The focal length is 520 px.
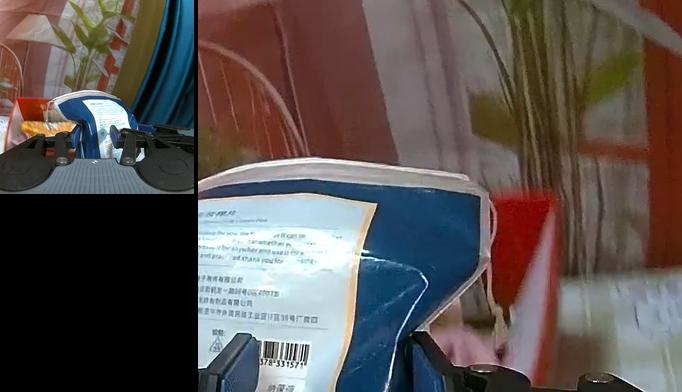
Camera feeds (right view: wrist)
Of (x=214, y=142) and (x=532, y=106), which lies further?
(x=214, y=142)

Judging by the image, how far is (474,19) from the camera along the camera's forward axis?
528 mm

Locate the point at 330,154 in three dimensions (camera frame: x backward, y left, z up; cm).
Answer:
(-63.7, 13.3, 5.1)

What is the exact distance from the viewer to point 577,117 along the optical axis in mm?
540

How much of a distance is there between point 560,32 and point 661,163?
0.172 metres

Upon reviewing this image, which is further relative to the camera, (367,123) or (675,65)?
(367,123)

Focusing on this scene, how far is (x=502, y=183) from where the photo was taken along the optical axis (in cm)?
59.6

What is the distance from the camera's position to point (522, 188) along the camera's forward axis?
0.592 meters

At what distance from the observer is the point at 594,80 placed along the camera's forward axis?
0.519m

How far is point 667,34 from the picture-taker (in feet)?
1.573

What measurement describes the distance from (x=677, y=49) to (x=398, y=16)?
0.294m

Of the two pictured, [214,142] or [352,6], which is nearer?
[352,6]

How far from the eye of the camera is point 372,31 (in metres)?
0.558

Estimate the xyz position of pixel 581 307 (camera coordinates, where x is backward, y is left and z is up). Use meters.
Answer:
(-0.489, -0.139, -0.104)

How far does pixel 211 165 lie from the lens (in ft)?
2.271

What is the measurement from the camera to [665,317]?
1.471 feet

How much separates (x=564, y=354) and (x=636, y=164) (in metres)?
0.225

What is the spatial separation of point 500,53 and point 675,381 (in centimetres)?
35.5

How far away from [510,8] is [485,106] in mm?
111

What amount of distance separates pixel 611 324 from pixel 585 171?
17.4cm

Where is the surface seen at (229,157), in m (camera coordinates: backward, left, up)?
(-0.677, 0.283, 0.055)
